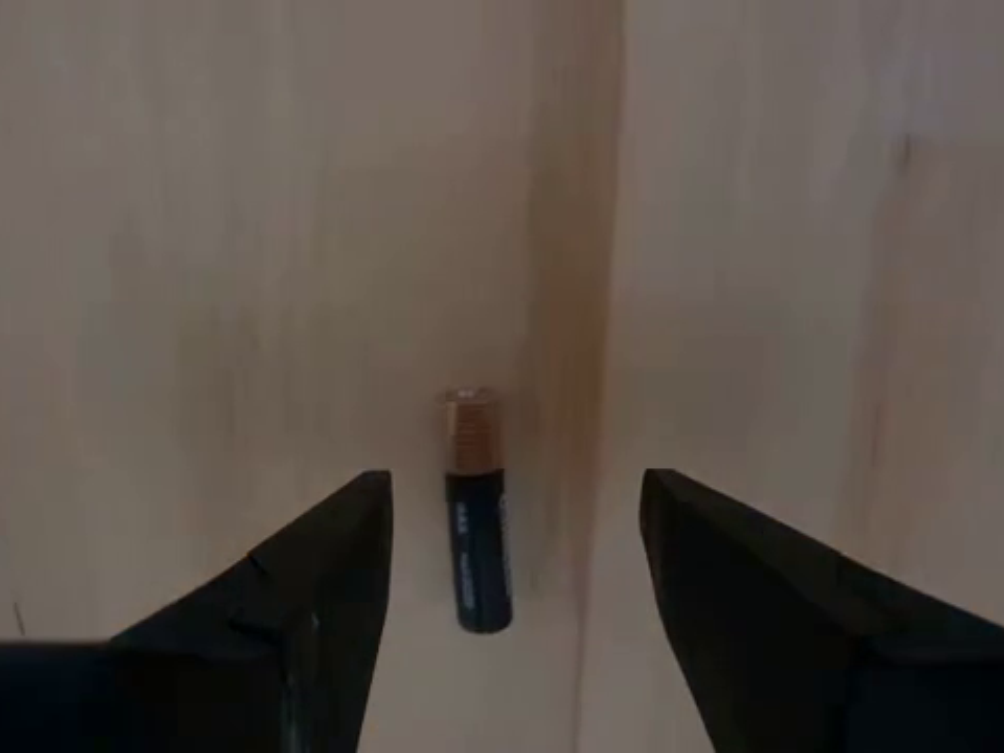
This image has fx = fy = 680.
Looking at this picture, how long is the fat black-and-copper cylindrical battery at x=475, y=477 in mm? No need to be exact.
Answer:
45 mm
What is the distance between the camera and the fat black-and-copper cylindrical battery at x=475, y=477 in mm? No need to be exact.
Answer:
117 mm
